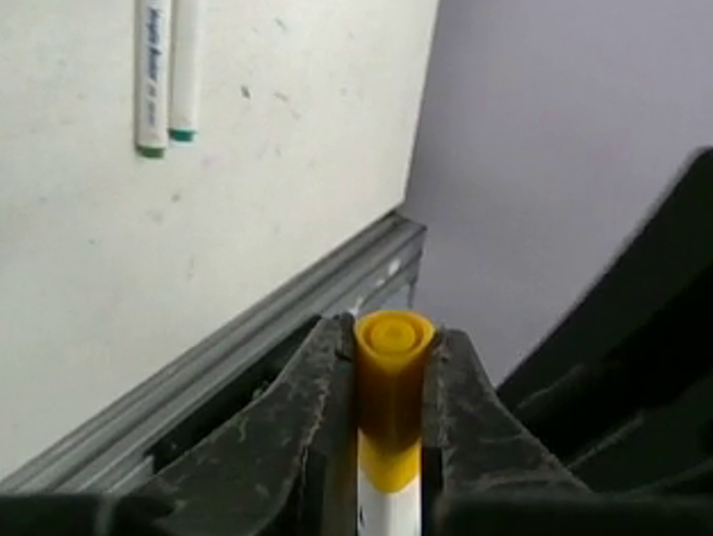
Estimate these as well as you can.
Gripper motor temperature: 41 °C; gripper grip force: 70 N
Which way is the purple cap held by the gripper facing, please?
The cap is yellow, not purple.
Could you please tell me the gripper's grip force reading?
70 N
What's the depth of the yellow pen cap at pixel <392, 370> in this frame?
12.7 centimeters
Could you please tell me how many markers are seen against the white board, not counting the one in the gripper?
Two markers
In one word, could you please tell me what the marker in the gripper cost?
Unknown
